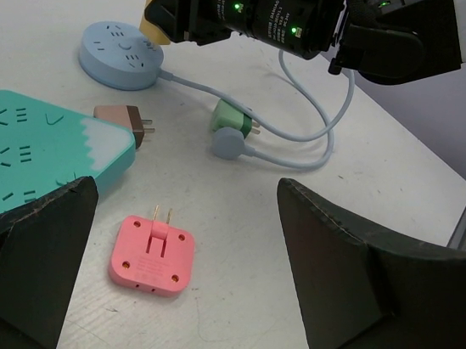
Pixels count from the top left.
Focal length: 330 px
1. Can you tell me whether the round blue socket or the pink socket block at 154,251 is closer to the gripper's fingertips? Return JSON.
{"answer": "pink socket block"}
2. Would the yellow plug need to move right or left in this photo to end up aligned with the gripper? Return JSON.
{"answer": "right"}
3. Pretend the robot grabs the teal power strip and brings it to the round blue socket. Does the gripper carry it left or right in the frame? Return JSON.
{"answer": "right"}
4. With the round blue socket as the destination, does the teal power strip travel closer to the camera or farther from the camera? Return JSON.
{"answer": "farther"}
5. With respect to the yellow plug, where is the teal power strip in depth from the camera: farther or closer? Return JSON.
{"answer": "closer"}
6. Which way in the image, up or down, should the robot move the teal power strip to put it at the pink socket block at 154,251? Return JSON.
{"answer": "down"}
